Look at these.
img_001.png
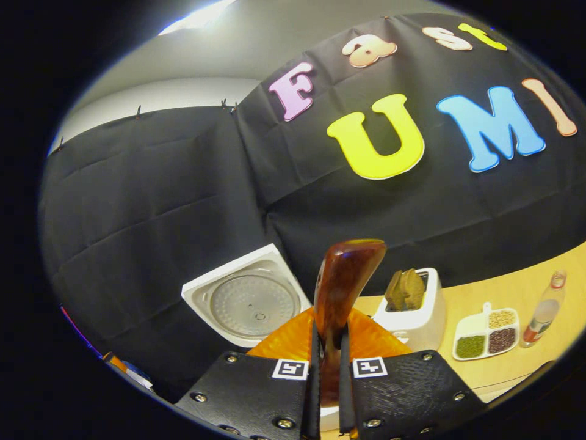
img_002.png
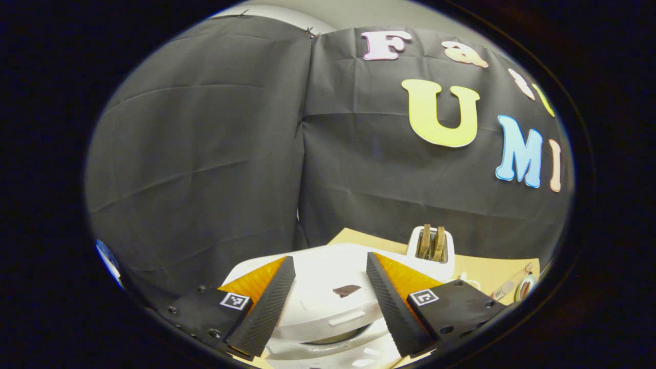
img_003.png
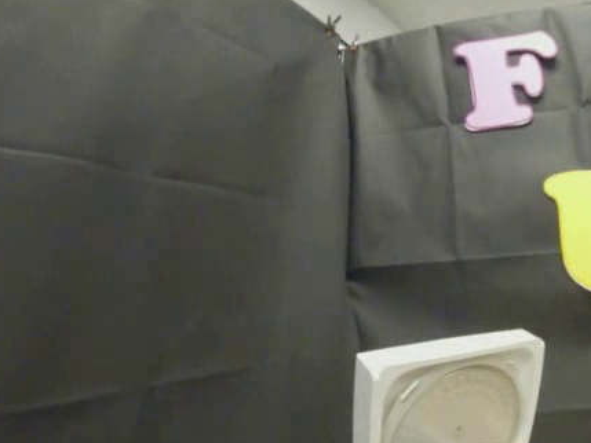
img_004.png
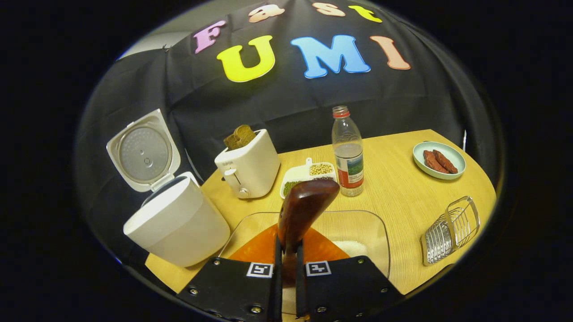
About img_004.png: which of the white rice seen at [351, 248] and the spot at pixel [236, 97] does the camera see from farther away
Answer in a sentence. The spot at pixel [236, 97] is farther.
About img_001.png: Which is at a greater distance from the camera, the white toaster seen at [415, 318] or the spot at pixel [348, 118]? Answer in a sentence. I think the spot at pixel [348, 118].
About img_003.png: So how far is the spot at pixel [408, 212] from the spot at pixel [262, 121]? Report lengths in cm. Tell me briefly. Close to 46.5 cm.
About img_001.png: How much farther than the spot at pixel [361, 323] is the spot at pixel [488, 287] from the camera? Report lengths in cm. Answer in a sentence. My estimate is 20.5 cm.
